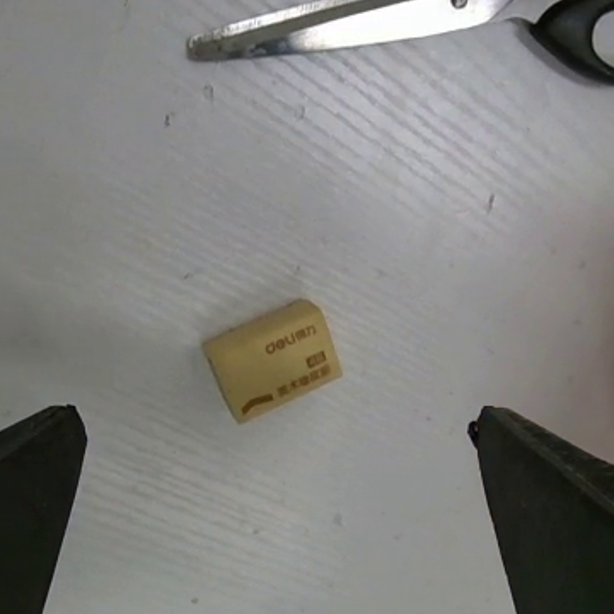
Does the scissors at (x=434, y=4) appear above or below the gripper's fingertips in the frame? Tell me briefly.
The scissors at (x=434, y=4) appears above the gripper's fingertips in the frame.
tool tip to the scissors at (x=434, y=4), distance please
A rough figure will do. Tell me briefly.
The separation between the fingertips and the scissors at (x=434, y=4) measures 11 centimetres.
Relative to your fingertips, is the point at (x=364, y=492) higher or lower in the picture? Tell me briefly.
In the picture, the point at (x=364, y=492) appears lower than the fingertips.
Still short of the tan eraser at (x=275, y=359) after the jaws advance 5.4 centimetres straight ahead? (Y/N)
N
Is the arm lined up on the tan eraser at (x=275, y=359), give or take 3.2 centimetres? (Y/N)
Y
